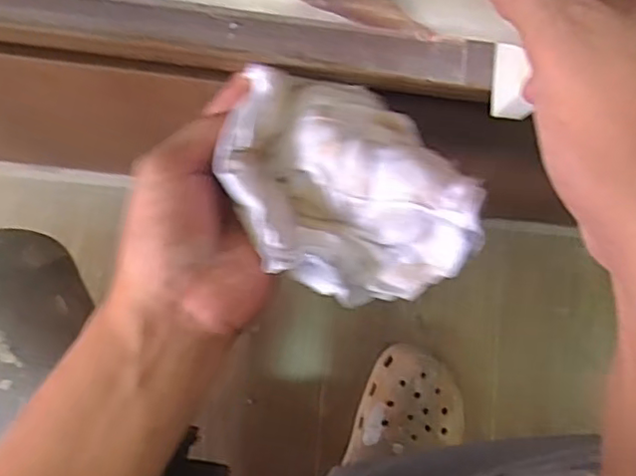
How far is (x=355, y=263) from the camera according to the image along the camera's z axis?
326 mm

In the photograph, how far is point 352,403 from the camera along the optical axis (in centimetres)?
69.6

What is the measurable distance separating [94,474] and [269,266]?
4.74 inches

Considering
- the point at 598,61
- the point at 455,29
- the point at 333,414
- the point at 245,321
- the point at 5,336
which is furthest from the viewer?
the point at 333,414

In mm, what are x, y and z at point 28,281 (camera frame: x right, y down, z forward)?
(-191, 29, 403)

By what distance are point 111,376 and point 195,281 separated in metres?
0.06

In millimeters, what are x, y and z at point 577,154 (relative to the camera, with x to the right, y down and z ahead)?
(75, -24, 177)

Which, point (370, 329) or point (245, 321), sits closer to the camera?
point (245, 321)

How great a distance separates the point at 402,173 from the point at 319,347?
0.44 m

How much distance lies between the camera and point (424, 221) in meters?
0.31

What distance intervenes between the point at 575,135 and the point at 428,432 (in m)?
0.54

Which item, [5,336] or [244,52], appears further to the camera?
[5,336]

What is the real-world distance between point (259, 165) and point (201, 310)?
0.09 metres

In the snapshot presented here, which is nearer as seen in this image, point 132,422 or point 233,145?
point 132,422

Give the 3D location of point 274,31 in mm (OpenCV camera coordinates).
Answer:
(-23, -111, 328)

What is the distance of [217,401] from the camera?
2.241 feet

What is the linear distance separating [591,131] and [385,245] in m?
0.16

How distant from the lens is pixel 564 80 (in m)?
0.17

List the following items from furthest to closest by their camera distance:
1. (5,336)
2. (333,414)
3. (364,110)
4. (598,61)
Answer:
(333,414) > (5,336) > (364,110) > (598,61)

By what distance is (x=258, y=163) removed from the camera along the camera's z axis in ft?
1.10

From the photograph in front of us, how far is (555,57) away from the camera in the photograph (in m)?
0.17

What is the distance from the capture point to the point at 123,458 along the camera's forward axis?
0.27 m

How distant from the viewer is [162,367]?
280 mm
